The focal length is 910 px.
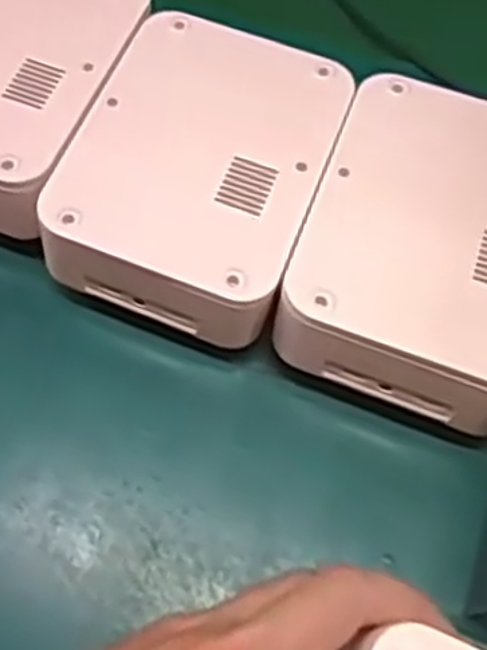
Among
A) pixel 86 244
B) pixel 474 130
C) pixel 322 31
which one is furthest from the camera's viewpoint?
pixel 322 31

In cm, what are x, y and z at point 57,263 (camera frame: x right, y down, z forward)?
(-7.5, -2.5, 36.3)

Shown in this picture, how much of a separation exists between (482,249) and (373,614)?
136mm

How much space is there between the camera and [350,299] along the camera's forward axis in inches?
13.21

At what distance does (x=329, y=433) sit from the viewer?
38.6cm

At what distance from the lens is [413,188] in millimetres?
360

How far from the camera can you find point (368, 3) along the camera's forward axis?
0.608 m

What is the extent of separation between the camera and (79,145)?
0.356 metres

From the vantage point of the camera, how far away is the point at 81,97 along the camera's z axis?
36.5cm

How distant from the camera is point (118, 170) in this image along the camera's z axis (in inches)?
13.90

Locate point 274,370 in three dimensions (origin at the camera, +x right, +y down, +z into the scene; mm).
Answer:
(12, 18, 387)

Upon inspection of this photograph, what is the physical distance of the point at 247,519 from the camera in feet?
1.209

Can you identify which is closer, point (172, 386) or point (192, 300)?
point (192, 300)

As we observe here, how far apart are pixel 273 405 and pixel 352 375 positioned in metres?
0.042

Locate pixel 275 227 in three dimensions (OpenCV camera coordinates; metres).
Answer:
(0.012, -0.038, 0.348)

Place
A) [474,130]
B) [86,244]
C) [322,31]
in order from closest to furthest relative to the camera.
[86,244]
[474,130]
[322,31]

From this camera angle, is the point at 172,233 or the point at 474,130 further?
the point at 474,130

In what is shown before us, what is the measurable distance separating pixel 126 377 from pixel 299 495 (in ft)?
0.278

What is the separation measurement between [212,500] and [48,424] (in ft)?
0.242

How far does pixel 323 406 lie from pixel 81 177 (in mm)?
138

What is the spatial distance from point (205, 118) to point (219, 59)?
3.3 cm

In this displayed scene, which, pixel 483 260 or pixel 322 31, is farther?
pixel 322 31

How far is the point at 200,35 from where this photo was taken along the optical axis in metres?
0.389
